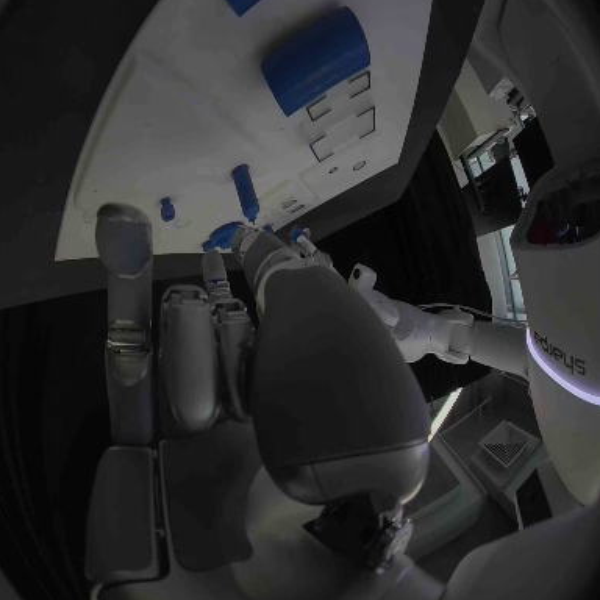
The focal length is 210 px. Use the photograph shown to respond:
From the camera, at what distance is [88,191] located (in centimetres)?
8.8

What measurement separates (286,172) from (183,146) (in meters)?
0.15

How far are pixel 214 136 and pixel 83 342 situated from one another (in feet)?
2.89

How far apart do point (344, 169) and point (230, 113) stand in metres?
0.20

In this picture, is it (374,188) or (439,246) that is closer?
(374,188)

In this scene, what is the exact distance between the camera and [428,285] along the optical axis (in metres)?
1.36

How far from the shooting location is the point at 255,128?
14.9 centimetres

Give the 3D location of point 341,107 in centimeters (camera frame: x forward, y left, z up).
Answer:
(14.4, -3.9, 12.5)

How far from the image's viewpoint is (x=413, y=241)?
1357 millimetres

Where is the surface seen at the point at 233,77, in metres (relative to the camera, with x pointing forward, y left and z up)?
(0.096, 0.037, 0.111)

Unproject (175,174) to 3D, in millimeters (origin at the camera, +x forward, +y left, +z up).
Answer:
(133, 95, 80)

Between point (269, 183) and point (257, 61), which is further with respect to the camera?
point (269, 183)

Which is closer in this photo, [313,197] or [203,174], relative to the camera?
[203,174]

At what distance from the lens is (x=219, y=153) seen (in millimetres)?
140

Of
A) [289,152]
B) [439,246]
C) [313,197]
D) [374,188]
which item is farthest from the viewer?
[439,246]

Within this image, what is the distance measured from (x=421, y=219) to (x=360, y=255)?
519 millimetres

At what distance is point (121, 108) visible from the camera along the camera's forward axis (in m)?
0.06

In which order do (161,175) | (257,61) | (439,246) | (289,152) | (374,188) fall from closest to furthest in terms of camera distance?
(257,61) < (161,175) < (289,152) < (374,188) < (439,246)

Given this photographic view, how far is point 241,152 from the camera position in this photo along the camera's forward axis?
5.97 inches

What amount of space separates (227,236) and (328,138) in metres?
0.20

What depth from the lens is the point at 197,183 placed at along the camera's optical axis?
0.521 feet

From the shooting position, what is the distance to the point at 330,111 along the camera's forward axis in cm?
14.6

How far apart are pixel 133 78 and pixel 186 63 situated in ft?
0.10
